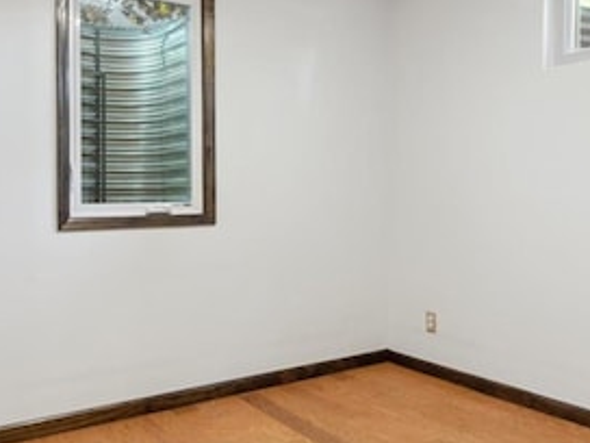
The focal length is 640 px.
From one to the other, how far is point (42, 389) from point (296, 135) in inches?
74.3

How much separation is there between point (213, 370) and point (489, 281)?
157cm

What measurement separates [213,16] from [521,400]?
2552 mm

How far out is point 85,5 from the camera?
294 centimetres

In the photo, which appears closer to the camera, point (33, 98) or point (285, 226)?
point (33, 98)

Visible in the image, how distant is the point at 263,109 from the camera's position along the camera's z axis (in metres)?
3.56

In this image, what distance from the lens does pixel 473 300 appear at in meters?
3.69

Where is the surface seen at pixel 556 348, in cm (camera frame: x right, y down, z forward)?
(128, 62, 329)

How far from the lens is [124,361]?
3.11 metres

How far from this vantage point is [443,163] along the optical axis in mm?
3818

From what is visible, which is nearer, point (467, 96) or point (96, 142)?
point (96, 142)

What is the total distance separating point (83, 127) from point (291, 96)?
1.24m

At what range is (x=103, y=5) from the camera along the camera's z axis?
3005 mm

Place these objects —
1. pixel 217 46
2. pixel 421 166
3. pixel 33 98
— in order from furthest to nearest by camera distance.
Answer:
pixel 421 166 > pixel 217 46 > pixel 33 98

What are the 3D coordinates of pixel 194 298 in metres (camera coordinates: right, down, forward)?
(-0.53, 0.39, 3.34)

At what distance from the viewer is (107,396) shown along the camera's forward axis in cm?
306

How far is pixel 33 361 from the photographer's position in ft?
9.31

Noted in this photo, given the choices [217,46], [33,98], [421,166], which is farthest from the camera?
[421,166]

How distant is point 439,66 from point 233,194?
4.78 feet

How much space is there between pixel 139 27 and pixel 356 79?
1436 millimetres

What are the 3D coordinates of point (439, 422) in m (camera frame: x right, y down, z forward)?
(0.68, 0.95, 3.17)

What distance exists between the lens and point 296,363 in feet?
12.4

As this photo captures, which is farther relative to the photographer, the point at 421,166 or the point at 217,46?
the point at 421,166
